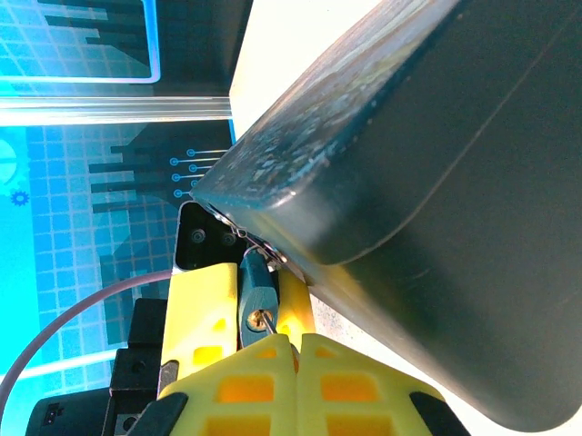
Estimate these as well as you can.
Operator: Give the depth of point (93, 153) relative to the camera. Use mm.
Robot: The depth is 741 mm.
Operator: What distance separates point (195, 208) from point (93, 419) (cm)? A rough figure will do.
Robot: approx 13 cm
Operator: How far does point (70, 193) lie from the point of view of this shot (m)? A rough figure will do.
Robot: Estimated at 0.71 m.
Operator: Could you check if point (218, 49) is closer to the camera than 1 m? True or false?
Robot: true
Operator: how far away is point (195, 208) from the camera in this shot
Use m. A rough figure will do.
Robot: About 0.21 m from the camera.
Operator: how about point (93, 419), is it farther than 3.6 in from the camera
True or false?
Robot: true
